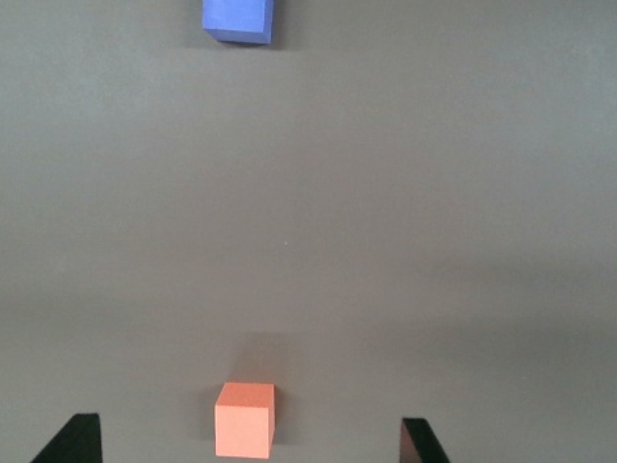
the orange block @ (242, 404) how wide
Use a full sentence. A grasp on the orange block @ (242, 404) requires a jaw opening of about 6.7 centimeters.
what depth is the orange block @ (242, 404) at
Use a full sentence. The range from the camera to the orange block @ (242, 404) is 57.4 centimeters.
